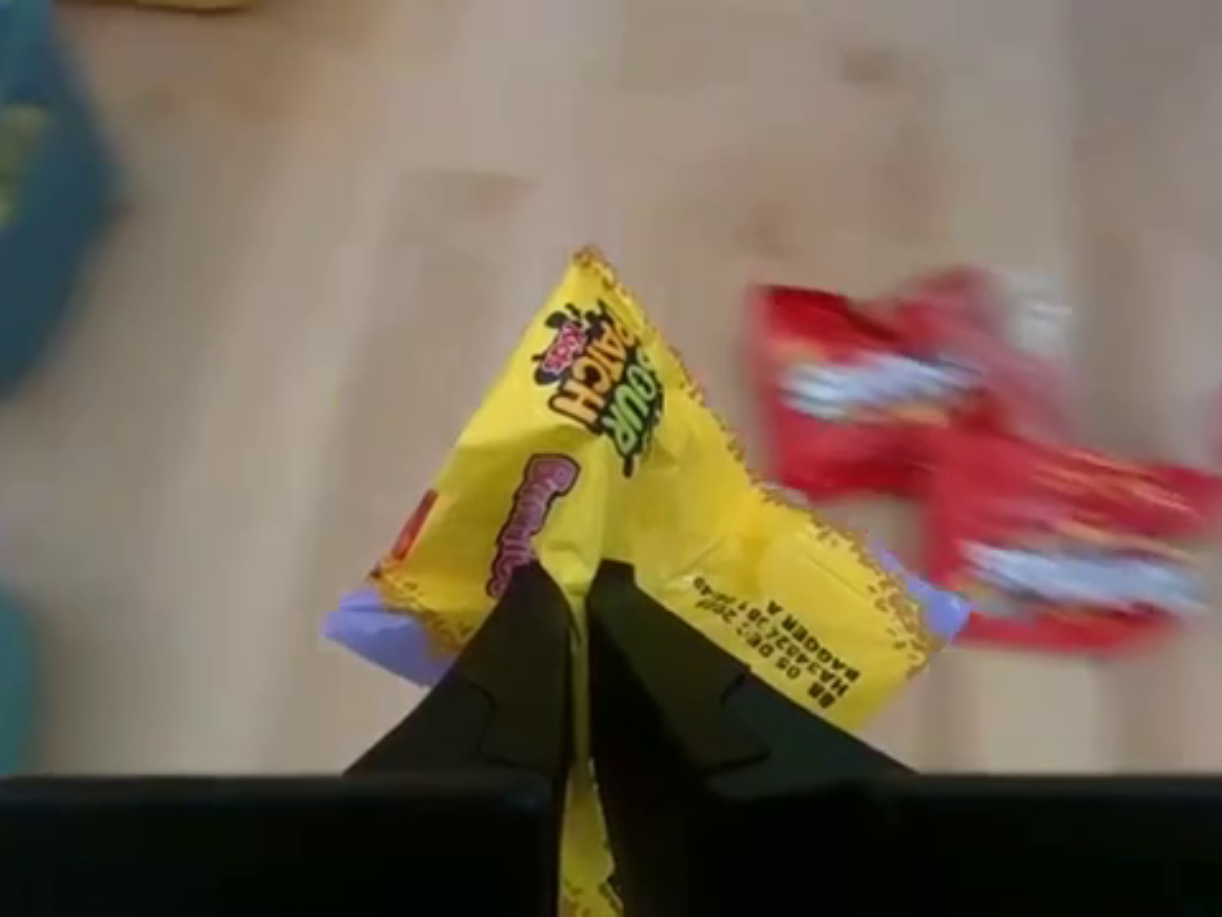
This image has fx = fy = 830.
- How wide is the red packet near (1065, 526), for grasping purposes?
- 7.7 centimeters
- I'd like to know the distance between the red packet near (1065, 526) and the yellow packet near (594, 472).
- 19.3 centimeters
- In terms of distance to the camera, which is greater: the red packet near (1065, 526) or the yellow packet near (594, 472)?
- the red packet
